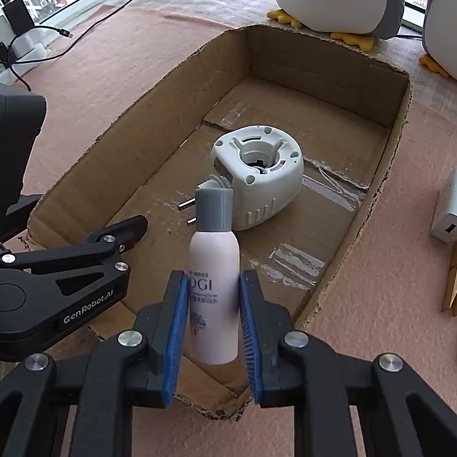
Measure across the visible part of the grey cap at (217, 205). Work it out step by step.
Actual span: about 1.5 cm
Endpoints: (195, 205), (232, 206)
Span in pixels = sqrt((232 - 195)^2 + (206 - 205)^2) = 37 px
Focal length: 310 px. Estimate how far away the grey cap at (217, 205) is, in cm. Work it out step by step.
Depth = focal length * actual span / span in pixels = 310 * 1.5 / 37 = 12.6 cm
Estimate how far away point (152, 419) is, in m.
0.16
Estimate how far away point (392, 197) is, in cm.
21.2
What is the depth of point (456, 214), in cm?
16.1
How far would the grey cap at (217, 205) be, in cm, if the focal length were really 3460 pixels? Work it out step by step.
Depth = focal length * actual span / span in pixels = 3460 * 1.5 / 37 = 140.3 cm
